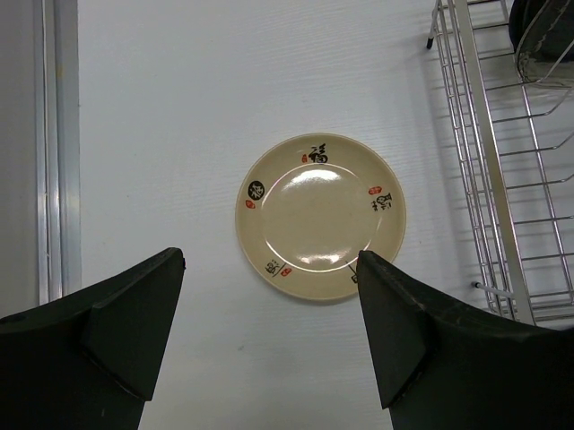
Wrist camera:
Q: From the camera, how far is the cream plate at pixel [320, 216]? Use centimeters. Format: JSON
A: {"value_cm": 32.8}
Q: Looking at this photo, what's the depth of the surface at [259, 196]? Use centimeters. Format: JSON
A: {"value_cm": 33.4}
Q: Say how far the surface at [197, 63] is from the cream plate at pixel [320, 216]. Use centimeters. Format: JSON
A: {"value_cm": 20.6}
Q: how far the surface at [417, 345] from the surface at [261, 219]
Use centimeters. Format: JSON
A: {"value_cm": 25.7}
